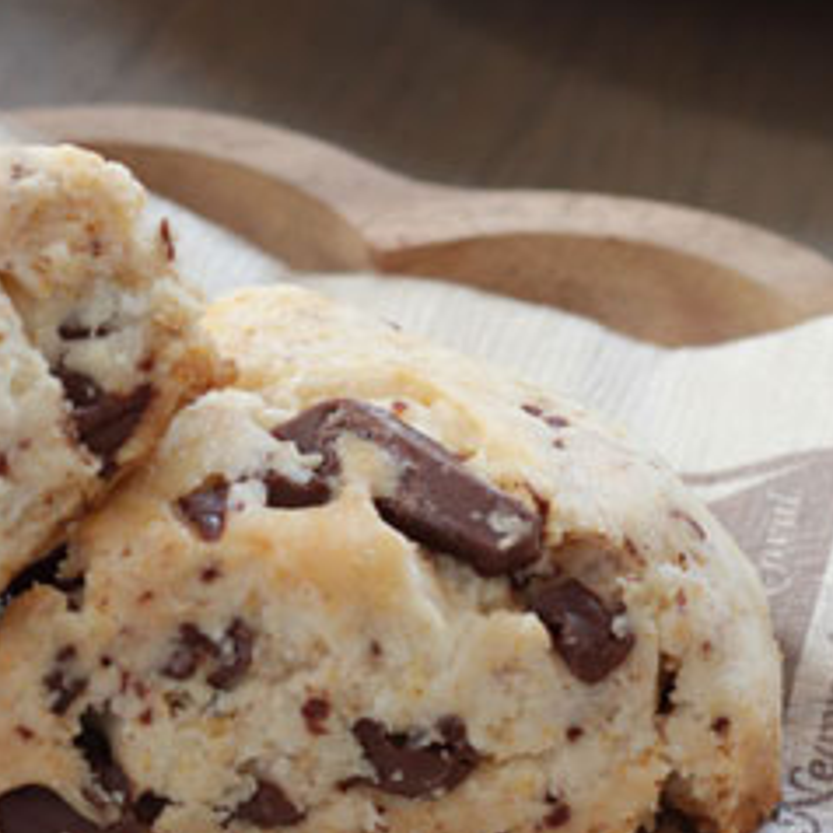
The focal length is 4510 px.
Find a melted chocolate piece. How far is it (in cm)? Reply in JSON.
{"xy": [425, 488], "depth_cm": 41.5}
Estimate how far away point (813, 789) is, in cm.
42.8
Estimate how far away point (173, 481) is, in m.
0.414
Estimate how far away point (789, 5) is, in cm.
57.7
